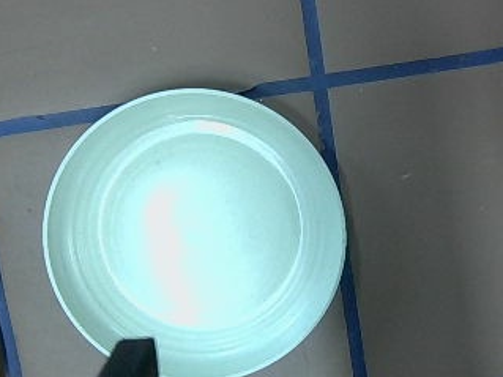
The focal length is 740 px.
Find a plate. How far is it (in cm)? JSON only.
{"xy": [196, 218], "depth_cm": 49.9}
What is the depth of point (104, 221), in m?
0.494
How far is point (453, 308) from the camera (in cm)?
52.6
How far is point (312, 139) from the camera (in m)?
0.502
